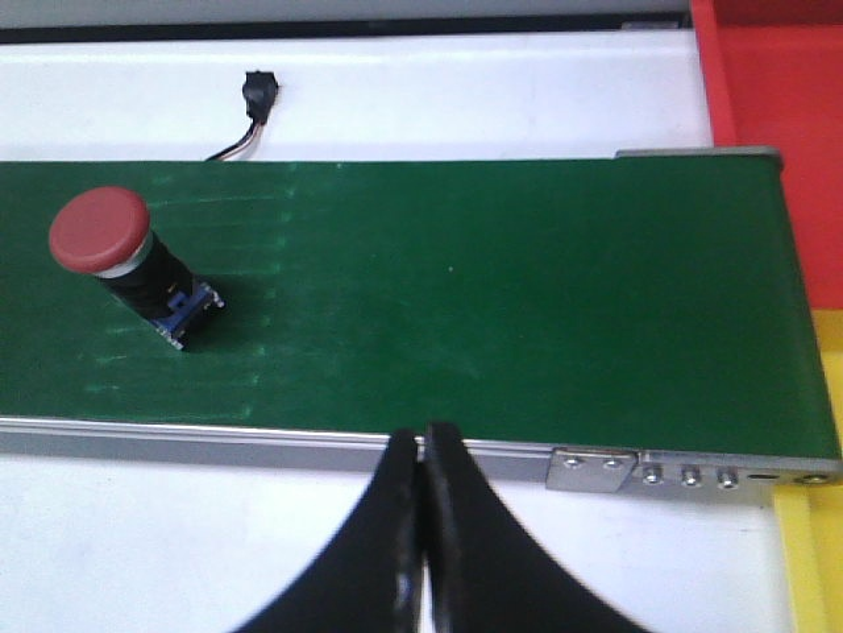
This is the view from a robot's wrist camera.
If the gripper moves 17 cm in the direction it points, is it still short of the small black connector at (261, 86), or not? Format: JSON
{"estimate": true}
